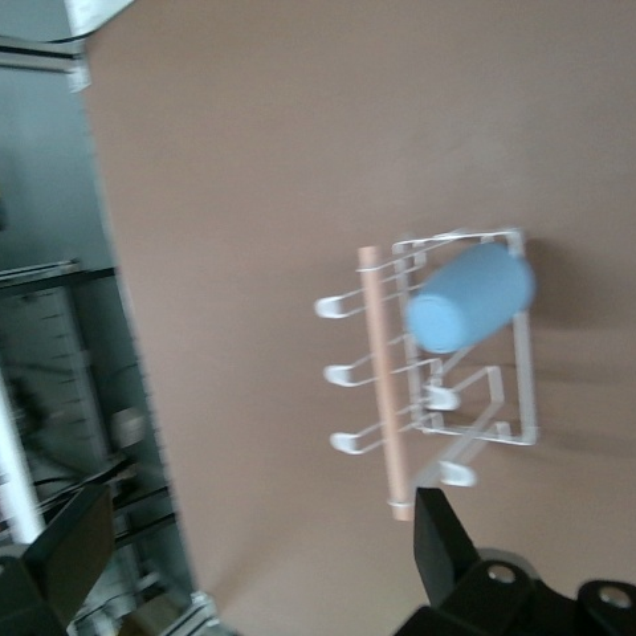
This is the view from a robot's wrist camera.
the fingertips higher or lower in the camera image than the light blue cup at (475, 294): lower
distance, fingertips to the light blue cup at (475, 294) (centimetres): 30.2
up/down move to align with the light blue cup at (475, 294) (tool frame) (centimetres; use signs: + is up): 6.3
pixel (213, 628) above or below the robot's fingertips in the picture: below
